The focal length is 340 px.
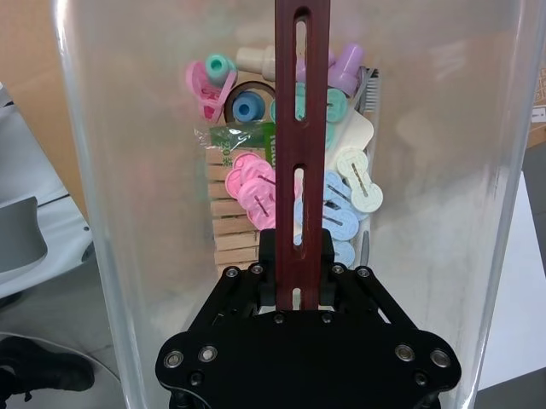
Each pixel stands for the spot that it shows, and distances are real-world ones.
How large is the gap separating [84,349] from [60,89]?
39.24 inches

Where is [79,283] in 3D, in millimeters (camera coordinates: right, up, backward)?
(-589, -240, -1020)

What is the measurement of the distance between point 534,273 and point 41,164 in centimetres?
75.9

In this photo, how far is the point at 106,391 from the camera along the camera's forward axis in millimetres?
1128

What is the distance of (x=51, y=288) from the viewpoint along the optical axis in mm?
1027

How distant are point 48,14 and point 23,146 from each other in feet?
0.832

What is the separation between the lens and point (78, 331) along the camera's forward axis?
107.0 cm

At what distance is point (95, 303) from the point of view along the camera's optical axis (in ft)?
3.413

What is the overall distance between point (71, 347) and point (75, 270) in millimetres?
287

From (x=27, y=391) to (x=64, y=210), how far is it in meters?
0.804

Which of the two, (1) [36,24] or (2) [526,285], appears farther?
(2) [526,285]

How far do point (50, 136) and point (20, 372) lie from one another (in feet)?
3.115

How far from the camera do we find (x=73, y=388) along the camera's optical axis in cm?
104.7

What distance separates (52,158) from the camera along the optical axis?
413mm

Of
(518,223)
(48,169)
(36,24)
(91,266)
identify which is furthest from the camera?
(91,266)

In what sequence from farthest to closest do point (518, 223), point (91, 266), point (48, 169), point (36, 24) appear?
point (91, 266)
point (48, 169)
point (518, 223)
point (36, 24)

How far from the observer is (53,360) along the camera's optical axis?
3.394ft

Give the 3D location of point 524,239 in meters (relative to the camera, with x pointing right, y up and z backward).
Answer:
(0.333, -0.045, -0.436)

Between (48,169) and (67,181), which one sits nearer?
(67,181)

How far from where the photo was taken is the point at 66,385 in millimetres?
1032

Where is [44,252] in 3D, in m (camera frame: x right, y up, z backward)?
(-0.315, -0.066, -0.461)

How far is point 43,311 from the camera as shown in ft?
3.448
